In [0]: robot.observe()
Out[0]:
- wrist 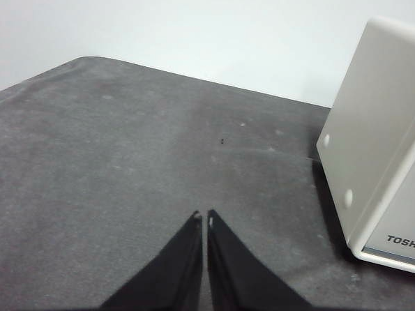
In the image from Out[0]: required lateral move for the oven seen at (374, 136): right
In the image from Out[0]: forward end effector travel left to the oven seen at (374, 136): 15.9 cm
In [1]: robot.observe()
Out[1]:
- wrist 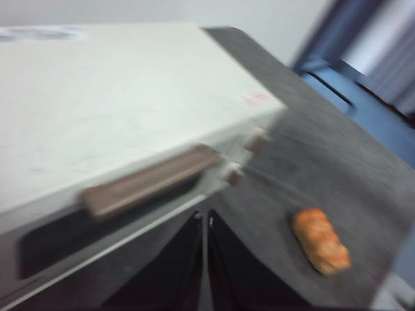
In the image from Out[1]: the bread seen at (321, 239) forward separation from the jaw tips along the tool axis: 31.1 cm
